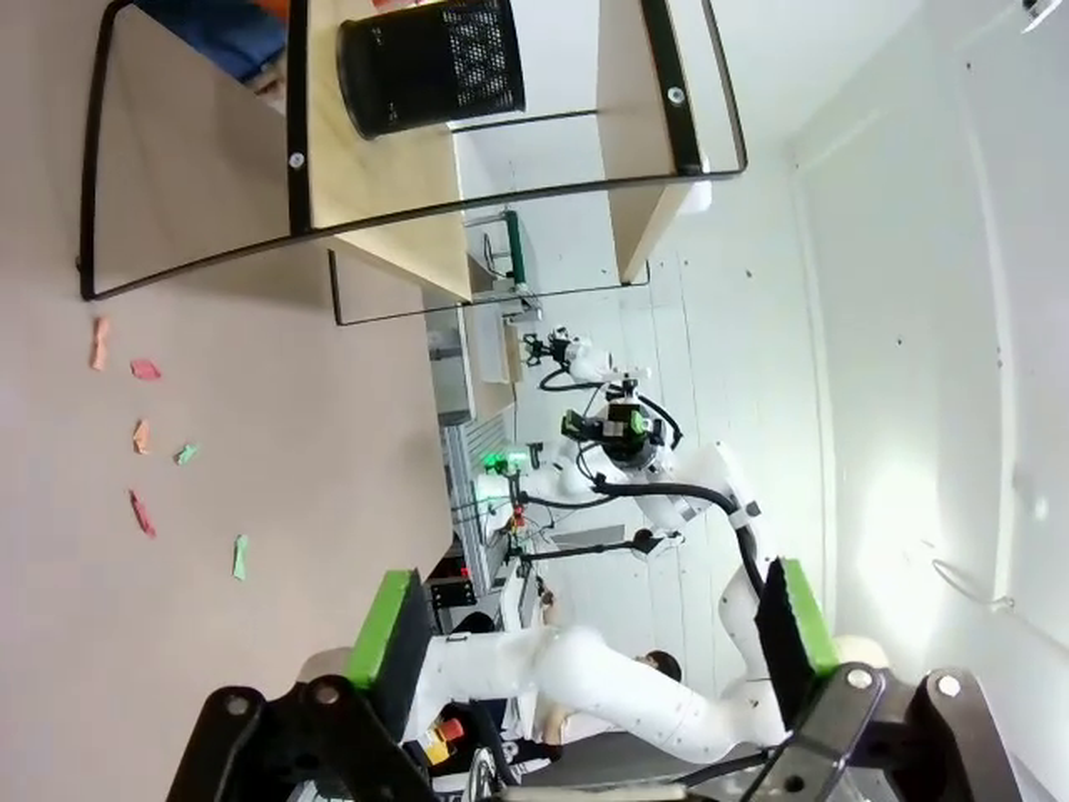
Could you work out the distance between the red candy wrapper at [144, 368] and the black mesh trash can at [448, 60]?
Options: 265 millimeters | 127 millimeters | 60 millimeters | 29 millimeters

265 millimeters

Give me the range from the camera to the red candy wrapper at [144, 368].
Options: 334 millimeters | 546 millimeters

334 millimeters

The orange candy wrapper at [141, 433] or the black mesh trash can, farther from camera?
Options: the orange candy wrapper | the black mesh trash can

the orange candy wrapper

